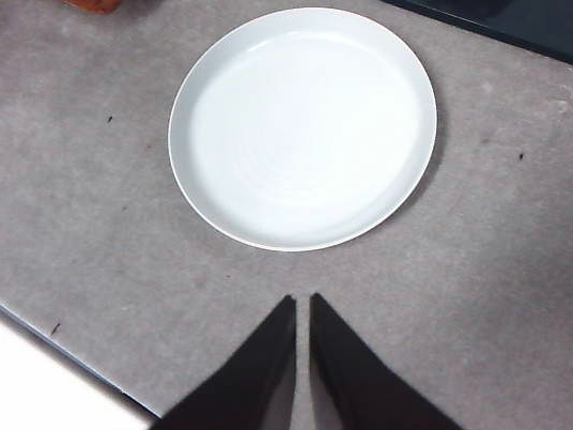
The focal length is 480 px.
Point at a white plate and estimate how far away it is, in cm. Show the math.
Location: (303, 127)
Edges: (169, 129), (435, 129)
Apparent span = 435 - 169 = 266 px
Real span ≈ 18.5 cm
Distance from the camera = focal length × real span / apparent span = 480 × 18.5 / 266 = 33.4 cm
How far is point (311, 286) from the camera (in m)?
0.311
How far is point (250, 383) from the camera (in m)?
0.081
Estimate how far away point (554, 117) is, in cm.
32.4
